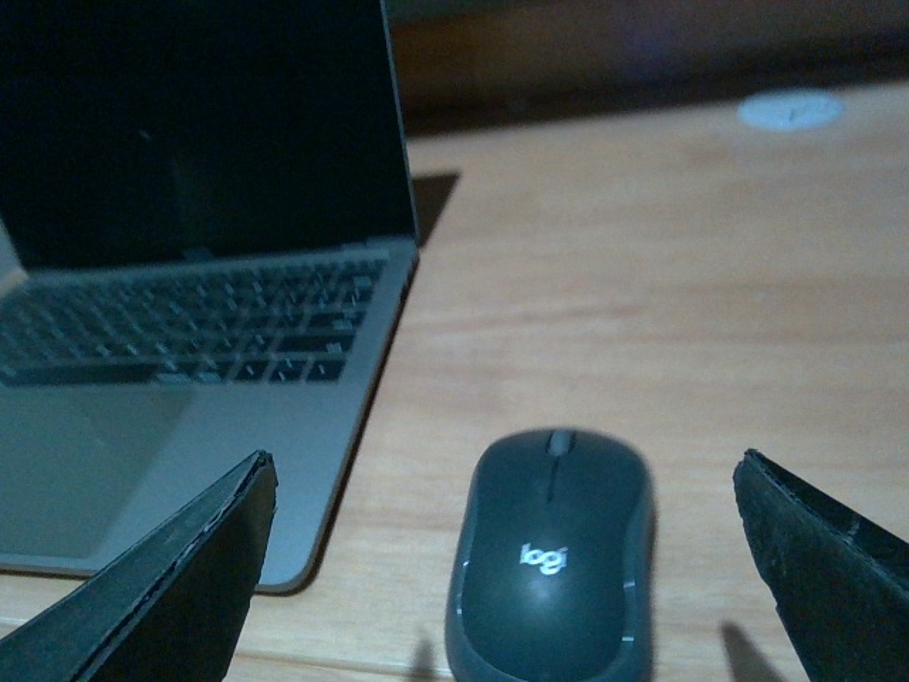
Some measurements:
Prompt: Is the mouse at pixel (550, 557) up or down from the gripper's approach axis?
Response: down

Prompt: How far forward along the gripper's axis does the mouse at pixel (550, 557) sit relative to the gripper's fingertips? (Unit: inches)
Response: 1.1 in

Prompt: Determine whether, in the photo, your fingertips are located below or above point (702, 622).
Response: above

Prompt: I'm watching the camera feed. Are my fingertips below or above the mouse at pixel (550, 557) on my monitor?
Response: above

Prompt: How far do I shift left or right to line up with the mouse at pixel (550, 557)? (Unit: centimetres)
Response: right 1.8 cm

